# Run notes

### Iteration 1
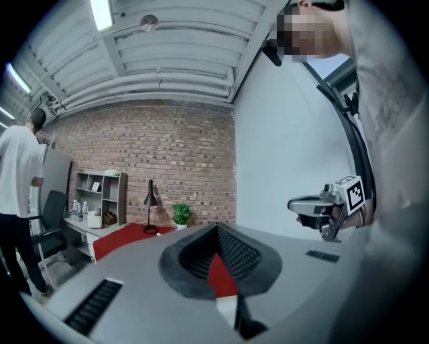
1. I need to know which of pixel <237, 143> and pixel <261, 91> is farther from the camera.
pixel <237, 143>
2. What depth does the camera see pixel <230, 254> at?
8.1 centimeters
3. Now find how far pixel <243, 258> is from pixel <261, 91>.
134.0 centimeters
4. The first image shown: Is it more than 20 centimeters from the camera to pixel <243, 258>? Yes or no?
no

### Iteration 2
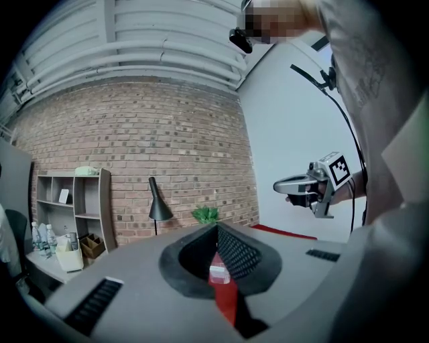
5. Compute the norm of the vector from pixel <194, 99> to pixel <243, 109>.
71.8 centimeters
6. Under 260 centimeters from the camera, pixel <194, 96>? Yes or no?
yes
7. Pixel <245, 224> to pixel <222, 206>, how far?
36.0 centimeters

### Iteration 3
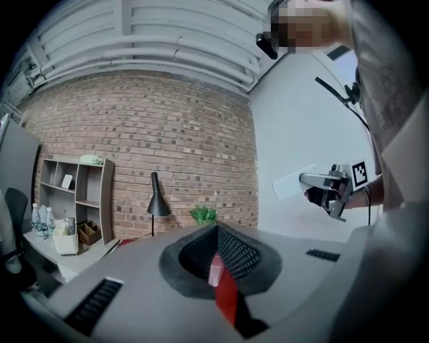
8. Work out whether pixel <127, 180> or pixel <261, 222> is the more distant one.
pixel <261, 222>
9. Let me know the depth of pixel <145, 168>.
72.2 centimeters
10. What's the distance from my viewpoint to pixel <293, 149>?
78.2 centimeters
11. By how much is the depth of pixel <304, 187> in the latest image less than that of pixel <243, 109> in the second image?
111.1 centimeters
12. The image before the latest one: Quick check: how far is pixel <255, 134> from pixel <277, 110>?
37.2 centimeters

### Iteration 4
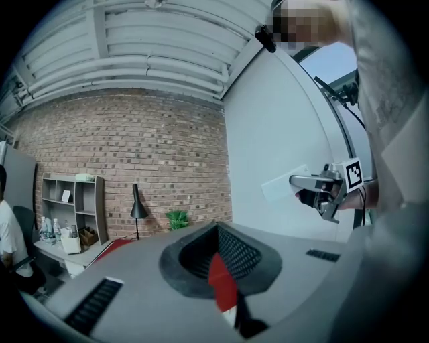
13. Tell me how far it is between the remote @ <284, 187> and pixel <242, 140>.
101.5 centimeters
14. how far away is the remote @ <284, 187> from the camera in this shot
22.8 centimeters
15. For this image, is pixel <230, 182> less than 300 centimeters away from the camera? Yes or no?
yes
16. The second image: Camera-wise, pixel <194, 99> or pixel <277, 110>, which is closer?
pixel <277, 110>
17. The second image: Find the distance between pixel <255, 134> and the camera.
115.4 centimeters
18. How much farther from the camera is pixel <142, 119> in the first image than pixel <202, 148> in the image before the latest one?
28.0 centimeters
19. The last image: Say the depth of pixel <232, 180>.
126.6 centimeters
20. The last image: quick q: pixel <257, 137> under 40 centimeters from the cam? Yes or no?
no
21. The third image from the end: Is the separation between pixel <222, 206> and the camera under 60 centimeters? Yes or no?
no
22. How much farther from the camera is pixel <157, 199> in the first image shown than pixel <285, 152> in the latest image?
38.8 centimeters
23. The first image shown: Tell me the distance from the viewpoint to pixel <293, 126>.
56.3 centimeters
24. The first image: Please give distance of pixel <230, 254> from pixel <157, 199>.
124.9 centimeters
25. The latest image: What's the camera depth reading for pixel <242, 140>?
114.3 centimeters
